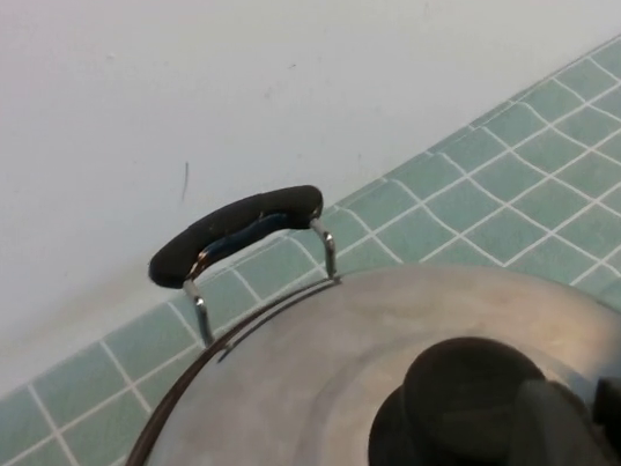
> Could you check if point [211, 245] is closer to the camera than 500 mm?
yes
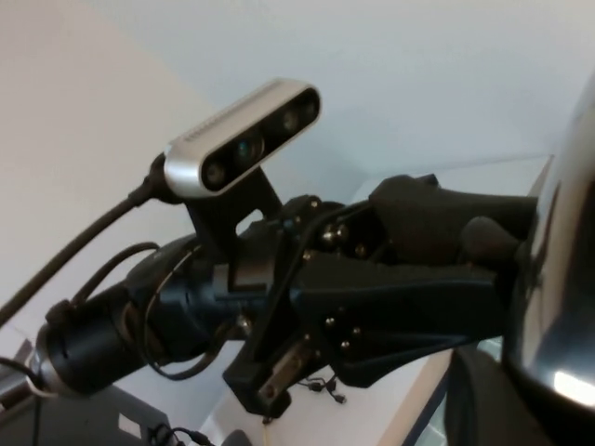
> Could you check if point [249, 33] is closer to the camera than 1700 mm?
yes
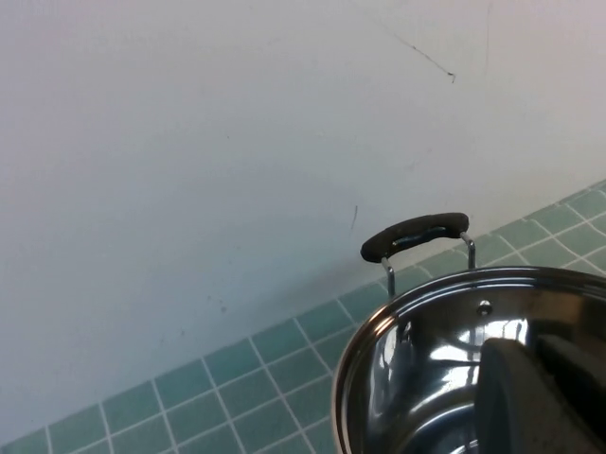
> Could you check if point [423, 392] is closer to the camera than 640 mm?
yes
